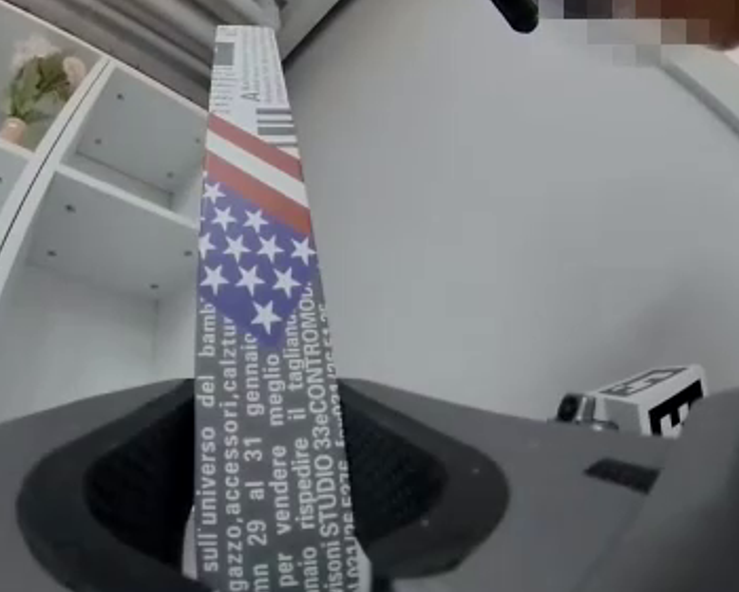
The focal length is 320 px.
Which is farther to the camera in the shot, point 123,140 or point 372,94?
point 372,94

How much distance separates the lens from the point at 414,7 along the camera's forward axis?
788 mm

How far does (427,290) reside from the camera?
61.4cm

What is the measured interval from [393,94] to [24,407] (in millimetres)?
1025

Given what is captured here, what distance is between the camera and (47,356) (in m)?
0.313

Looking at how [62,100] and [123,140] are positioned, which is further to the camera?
[123,140]

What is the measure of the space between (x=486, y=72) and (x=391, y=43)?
1.307 ft

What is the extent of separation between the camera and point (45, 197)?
20.6cm

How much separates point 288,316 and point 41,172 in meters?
0.345

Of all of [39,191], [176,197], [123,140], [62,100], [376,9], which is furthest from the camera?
[376,9]

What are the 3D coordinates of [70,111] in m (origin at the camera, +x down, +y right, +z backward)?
(-0.223, -0.369, -0.237)

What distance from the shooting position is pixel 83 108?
25.3 centimetres

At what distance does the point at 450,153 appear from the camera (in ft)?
2.106

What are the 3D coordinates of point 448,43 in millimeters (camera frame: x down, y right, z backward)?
(-627, 253, -694)

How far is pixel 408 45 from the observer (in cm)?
77.8

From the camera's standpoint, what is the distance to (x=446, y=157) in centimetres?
64.6

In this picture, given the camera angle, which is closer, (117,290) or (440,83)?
(117,290)

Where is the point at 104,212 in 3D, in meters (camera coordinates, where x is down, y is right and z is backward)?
(-0.084, -0.299, -0.272)

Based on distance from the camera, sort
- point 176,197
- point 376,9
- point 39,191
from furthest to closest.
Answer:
point 376,9
point 176,197
point 39,191

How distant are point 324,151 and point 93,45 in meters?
0.990

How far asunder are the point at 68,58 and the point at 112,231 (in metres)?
0.305

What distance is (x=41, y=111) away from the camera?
0.842ft

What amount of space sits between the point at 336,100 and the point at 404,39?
290 millimetres
